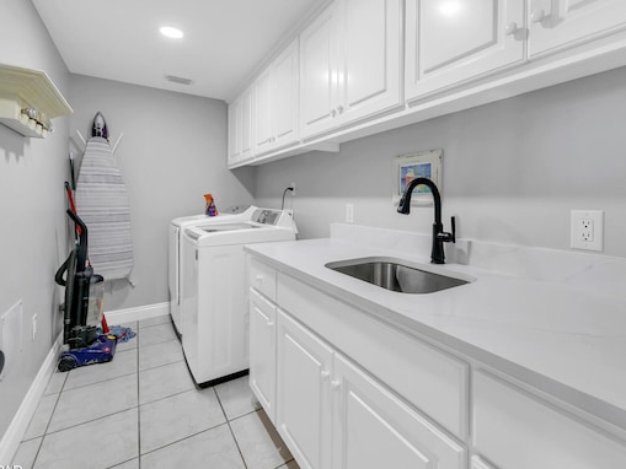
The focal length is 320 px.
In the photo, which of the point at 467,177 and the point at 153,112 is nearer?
the point at 467,177

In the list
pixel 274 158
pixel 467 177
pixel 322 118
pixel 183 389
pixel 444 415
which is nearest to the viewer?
pixel 444 415

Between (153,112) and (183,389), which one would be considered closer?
(183,389)

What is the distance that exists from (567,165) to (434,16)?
671mm

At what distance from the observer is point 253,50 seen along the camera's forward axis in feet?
7.73

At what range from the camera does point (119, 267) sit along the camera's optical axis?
303 centimetres

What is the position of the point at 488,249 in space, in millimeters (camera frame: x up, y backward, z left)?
(-61, -1225, -702)

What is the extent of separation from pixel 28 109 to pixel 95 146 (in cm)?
149

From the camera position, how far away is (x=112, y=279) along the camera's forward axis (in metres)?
3.06

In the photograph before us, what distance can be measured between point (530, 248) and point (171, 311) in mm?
3092

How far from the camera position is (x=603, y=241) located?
92 centimetres

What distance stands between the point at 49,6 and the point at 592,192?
2.89 metres

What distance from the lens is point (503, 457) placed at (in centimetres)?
57

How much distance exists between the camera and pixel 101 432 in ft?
5.63

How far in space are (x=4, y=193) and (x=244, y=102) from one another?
1.91m

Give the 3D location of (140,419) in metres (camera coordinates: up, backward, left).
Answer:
(-1.02, -1.81, 0.94)

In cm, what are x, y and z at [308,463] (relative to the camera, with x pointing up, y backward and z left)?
(-88, -123, 1)

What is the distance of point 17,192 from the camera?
1705 mm

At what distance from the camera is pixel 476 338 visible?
62 cm

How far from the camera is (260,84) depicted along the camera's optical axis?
8.28 feet

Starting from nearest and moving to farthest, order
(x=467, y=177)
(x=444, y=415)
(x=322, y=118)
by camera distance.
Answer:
1. (x=444, y=415)
2. (x=467, y=177)
3. (x=322, y=118)

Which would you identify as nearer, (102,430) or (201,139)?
(102,430)

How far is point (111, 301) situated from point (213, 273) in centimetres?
177
